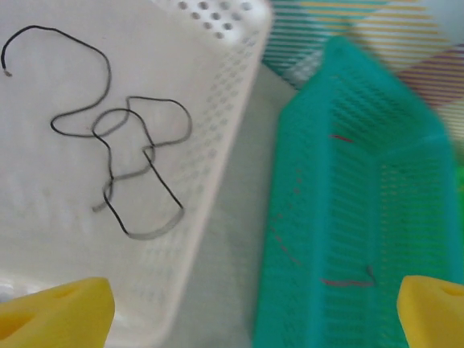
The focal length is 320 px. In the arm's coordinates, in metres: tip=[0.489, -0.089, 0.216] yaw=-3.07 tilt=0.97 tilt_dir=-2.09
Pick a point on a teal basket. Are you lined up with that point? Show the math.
Teal basket: pixel (363, 199)
Where the gripper would land if lowered vertically: (94, 281)
Error right in the picture ≈ 0.340 m
Error up in the picture ≈ 0.106 m
Picture right, in the arm's axes = (cos(yaw), sin(yaw)) = (cos(-3.07), sin(-3.07)) = (-0.997, -0.072)
Picture up, in the arm's axes = (-sin(yaw), cos(yaw)) = (0.072, -0.997)
Move = error right × picture right + error up × picture up = 0.340 × (-0.997, -0.072) + 0.106 × (0.072, -0.997) = (-0.331, -0.130) m
Goal = tip + move = (0.489, -0.089) + (-0.331, -0.130) = (0.158, -0.219) m
Length of the move = √((-0.331)² + (-0.130)²) = 0.356 m
Lined up (within 0.02 m)? 0.356 ≥ 0.02, so no
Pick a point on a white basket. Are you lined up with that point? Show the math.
White basket: pixel (182, 41)
Where the gripper would land if lowered vertically: (94, 281)
Error right in the picture ≈ 0.047 m
Error up in the picture ≈ 0.227 m
Picture right, in the arm's axes = (cos(yaw), sin(yaw)) = (cos(-3.07), sin(-3.07)) = (-0.997, -0.072)
Picture up, in the arm's axes = (-sin(yaw), cos(yaw)) = (0.072, -0.997)
Move = error right × picture right + error up × picture up = 0.047 × (-0.997, -0.072) + 0.227 × (0.072, -0.997) = (-0.031, -0.230) m
Goal = tip + move = (0.489, -0.089) + (-0.031, -0.230) = (0.458, -0.319) m
Length of the move = √((-0.031)² + (-0.230)²) = 0.232 m
Lined up (within 0.02 m)? 0.232 ≥ 0.02, so no
